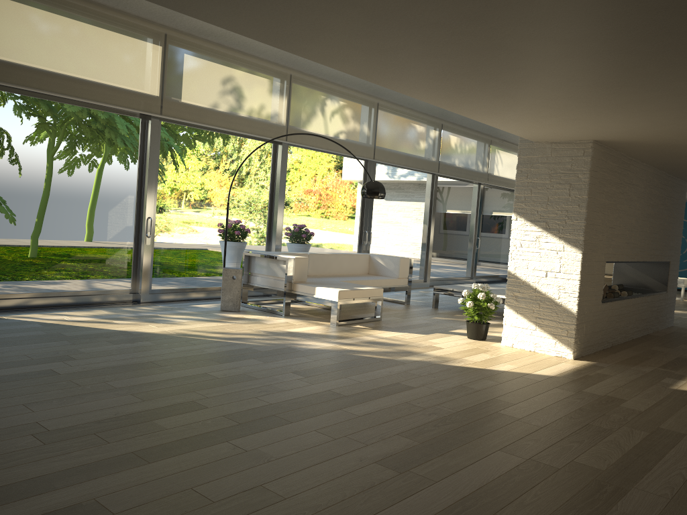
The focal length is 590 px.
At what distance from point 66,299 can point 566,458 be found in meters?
5.09

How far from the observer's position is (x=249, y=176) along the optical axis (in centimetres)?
770

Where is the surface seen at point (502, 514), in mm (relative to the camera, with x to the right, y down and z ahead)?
(606, 1012, 2271)

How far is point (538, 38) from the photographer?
2664 mm

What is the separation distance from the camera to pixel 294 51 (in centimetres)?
315

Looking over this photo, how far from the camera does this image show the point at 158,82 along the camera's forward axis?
6.44 m

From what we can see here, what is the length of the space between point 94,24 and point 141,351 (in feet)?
11.3

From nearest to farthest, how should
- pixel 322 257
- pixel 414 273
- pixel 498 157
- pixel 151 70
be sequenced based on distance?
pixel 151 70 → pixel 322 257 → pixel 414 273 → pixel 498 157

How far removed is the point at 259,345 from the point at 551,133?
3039mm

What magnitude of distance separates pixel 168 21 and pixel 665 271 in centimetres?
676

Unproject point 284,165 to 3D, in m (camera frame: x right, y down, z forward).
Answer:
(-0.79, -1.12, 7.95)

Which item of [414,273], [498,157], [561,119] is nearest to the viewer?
[561,119]

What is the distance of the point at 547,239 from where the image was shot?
5.47 metres

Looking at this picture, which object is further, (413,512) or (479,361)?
(479,361)

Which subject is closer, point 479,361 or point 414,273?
point 479,361

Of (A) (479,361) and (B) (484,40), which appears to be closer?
(B) (484,40)

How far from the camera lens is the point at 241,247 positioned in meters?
7.69

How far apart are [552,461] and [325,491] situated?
3.87 feet

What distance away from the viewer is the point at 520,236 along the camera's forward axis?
563 centimetres

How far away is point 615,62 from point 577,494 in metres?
2.03

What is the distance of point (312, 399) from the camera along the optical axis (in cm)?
355

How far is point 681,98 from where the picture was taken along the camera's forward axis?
3537 mm

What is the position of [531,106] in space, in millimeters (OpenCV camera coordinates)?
(1284, -979, 4075)
